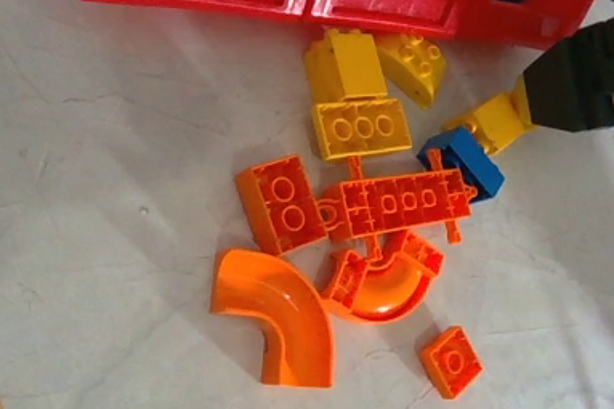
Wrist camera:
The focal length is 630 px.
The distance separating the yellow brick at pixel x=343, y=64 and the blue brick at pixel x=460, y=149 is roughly 4 inches.
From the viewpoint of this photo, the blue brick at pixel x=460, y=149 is 16 inches away.
